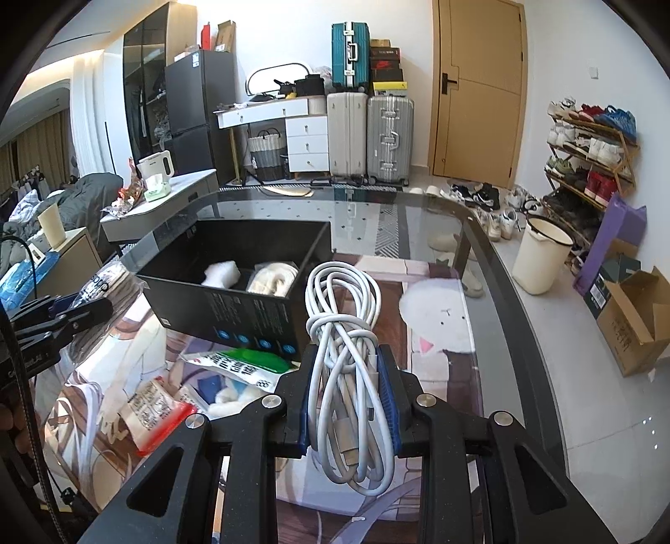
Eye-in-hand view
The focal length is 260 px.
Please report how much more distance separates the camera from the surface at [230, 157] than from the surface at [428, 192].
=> 0.39 m
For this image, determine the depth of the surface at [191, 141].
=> 1.77 m
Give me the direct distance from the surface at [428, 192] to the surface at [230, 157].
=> 1.85 m
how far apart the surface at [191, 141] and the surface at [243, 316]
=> 2.52 m
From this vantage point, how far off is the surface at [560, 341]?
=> 0.75 m
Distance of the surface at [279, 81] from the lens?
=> 1.61 m
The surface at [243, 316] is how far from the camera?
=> 0.19 m
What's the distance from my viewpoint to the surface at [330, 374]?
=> 0.09 m
